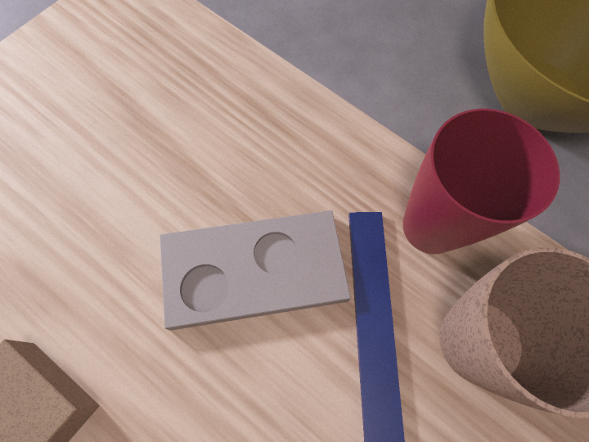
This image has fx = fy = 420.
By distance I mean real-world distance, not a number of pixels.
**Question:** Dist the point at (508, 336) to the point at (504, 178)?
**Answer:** 11.3 centimetres.

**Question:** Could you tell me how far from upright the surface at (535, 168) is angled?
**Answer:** 5 degrees.

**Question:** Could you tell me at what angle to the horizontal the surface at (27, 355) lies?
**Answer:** 89 degrees.

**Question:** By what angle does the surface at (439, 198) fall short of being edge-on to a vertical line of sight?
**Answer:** 3 degrees.

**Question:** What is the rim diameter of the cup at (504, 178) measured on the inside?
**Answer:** 6.9 centimetres.

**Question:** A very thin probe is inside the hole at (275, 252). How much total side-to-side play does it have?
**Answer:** 3.2 centimetres.

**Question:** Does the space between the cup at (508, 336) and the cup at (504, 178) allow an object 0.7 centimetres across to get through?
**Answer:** Yes.

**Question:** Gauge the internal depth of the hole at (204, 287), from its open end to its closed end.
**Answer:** 0.6 centimetres.

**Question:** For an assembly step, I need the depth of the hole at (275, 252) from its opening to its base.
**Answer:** 0.5 centimetres.

